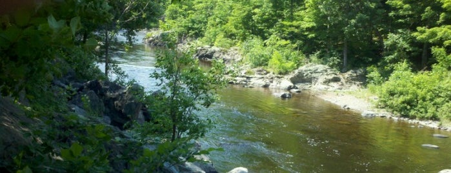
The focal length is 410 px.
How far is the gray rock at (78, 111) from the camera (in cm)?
799.2
